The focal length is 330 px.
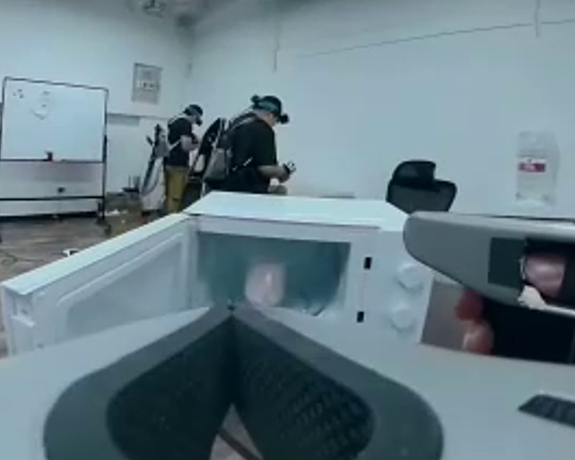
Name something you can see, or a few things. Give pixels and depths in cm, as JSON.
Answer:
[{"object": "microwave", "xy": [299, 227], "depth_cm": 57.2}]

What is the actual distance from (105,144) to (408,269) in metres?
3.757

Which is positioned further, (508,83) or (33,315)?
(508,83)

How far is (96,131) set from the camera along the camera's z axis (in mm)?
3223

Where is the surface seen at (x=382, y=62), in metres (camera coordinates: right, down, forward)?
(0.914, -1.479, 2.733)

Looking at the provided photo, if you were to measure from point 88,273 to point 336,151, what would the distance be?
3.058 meters

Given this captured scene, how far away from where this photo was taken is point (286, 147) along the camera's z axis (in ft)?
11.558

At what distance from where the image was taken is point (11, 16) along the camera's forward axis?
2.340m

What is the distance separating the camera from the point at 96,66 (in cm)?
332.5

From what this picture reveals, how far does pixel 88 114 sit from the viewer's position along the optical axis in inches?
121.69

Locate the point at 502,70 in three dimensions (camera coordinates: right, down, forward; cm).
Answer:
(169.2, -110.7, 216.4)

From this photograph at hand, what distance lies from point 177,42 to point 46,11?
1.927 meters

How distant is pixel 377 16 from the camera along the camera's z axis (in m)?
2.656

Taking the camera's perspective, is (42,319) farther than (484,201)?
No

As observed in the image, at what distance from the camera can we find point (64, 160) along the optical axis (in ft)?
10.000

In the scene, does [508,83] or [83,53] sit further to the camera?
[83,53]

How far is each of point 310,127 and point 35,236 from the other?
314.8 cm

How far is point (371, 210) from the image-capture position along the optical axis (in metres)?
0.704
